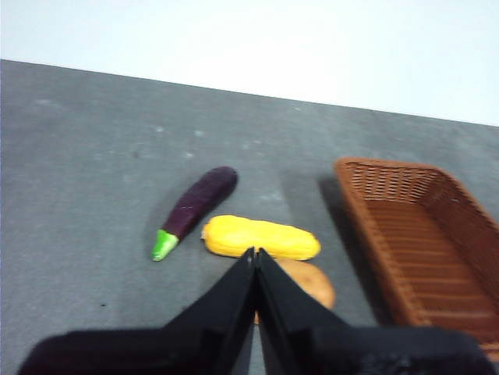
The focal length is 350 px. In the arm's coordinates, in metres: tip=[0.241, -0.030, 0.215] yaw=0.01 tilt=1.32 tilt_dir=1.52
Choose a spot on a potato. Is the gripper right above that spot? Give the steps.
Potato: at (311, 280)
Where the gripper would land: below the image
Offset right in the image ≈ 0.084 m
Offset up in the image ≈ 0.126 m
Image right, in the arm's axes = (cos(yaw), sin(yaw)) = (cos(0.01), sin(0.01)) = (1.000, 0.010)
Image up, in the arm's axes = (-sin(yaw), cos(yaw)) = (-0.010, 1.000)
Move = offset right × image right + offset up × image up = 0.084 × (1.000, 0.010) + 0.126 × (-0.010, 1.000) = (0.083, 0.127) m
Target = tip + move = (0.241, -0.030) + (0.083, 0.127) = (0.324, 0.097) m
Length of the move = √(0.083² + 0.127²) = 0.152 m
Lined up (within 0.02 m)? 0.152 ≥ 0.02, so no
